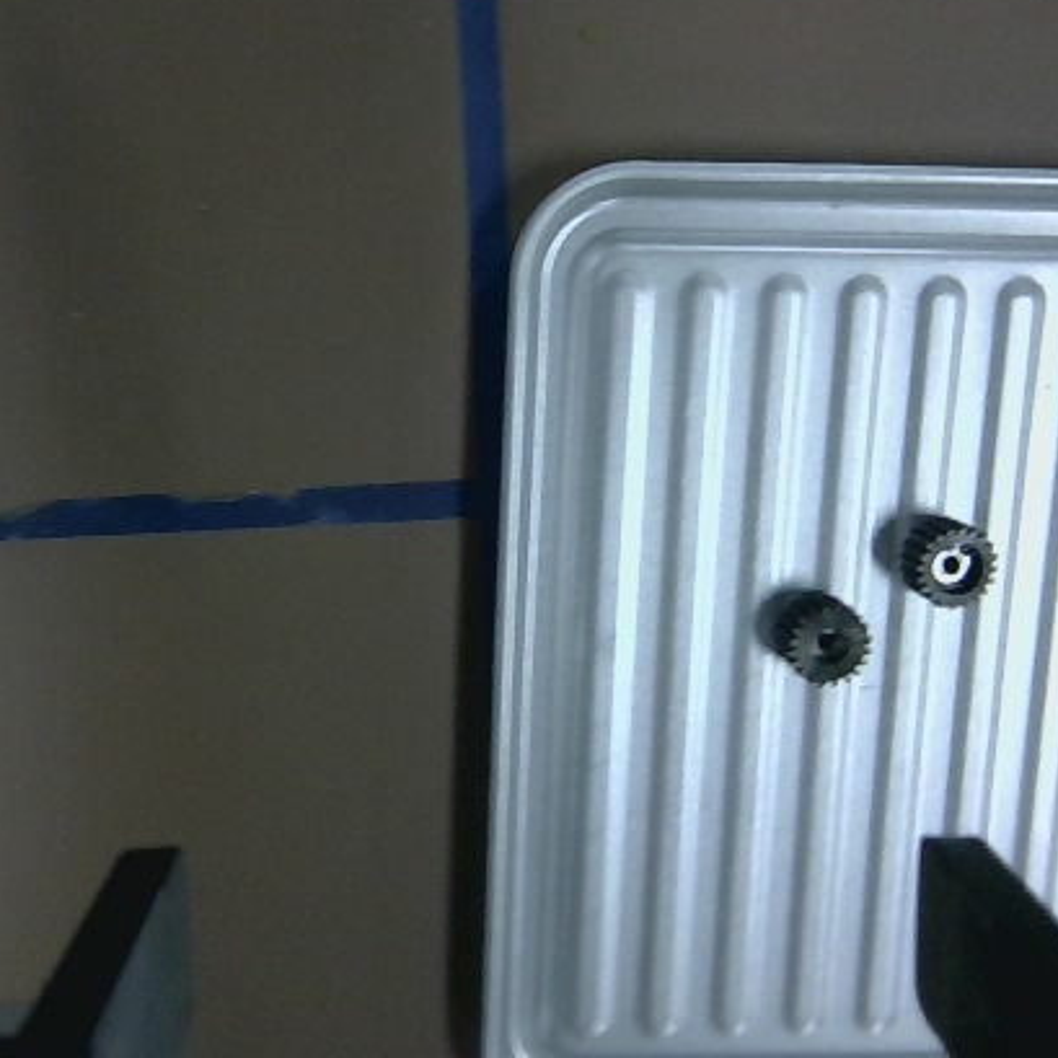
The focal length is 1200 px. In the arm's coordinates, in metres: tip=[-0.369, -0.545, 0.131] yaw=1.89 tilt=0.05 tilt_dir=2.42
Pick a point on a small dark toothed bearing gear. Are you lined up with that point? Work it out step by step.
Small dark toothed bearing gear: pixel (948, 554)
Where the gripper would land: (476, 613)
Offset right in the picture ≈ 0.117 m
Offset up in the picture ≈ 0.013 m
Picture right, in the arm's axes = (cos(yaw), sin(yaw)) = (cos(1.89), sin(1.89)) = (-0.314, 0.949)
Picture up, in the arm's axes = (-sin(yaw), cos(yaw)) = (-0.949, -0.314)
Move = offset right * picture right + offset up * picture up = 0.117 * (-0.314, 0.949) + 0.013 * (-0.949, -0.314) = (-0.049, 0.107) m
Goal = tip + move = (-0.369, -0.545) + (-0.049, 0.107) = (-0.418, -0.438) m
Length of the move = sqrt((-0.049)^2 + 0.107^2) = 0.118 m
Lined up (within 0.02 m)? 0.118 >= 0.02, so no
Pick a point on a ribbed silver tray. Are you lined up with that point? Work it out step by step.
Ribbed silver tray: pixel (774, 358)
Where the gripper would land: (476, 613)
Offset right in the picture ≈ 0.076 m
Offset up in the picture ≈ 0.063 m
Picture right, in the arm's axes = (cos(yaw), sin(yaw)) = (cos(1.89), sin(1.89)) = (-0.314, 0.949)
Picture up, in the arm's axes = (-sin(yaw), cos(yaw)) = (-0.949, -0.314)
Move = offset right * picture right + offset up * picture up = 0.076 * (-0.314, 0.949) + 0.063 * (-0.949, -0.314) = (-0.084, 0.052) m
Goal = tip + move = (-0.369, -0.545) + (-0.084, 0.052) = (-0.453, -0.493) m
Length of the move = sqrt((-0.084)^2 + 0.052^2) = 0.099 m
Lined up (within 0.02 m)? 0.099 >= 0.02, so no
